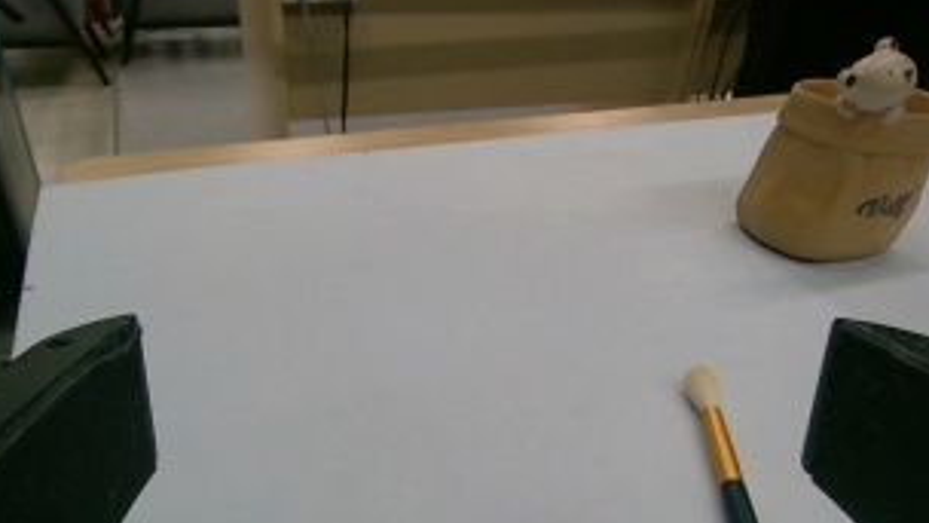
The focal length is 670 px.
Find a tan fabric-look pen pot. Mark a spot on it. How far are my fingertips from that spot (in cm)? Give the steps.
Where the fingertips would meet: at (467, 338), depth ≈ 11.2 cm
Tan fabric-look pen pot: at (829, 197), depth ≈ 32.3 cm
Ahead = object depth - fingertip depth = 32.3 - 11.2 = 21.1 cm
Right of the fingertips ≈ 19.7 cm
Down from the fingertips ≈ -6.6 cm
Distance = sqrt(ahead^2 + right^2 + down^2) = sqrt(21.1^2 + 19.7^2 + (-6.6)^2) = 29.6 cm
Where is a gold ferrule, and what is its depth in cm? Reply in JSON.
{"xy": [713, 420], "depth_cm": 22.7}
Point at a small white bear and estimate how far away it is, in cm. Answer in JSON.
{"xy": [878, 81], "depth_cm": 29.0}
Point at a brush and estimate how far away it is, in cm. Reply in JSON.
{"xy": [698, 380], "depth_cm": 24.3}
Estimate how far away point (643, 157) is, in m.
0.47
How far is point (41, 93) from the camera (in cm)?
291.4
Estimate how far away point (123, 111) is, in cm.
272.3
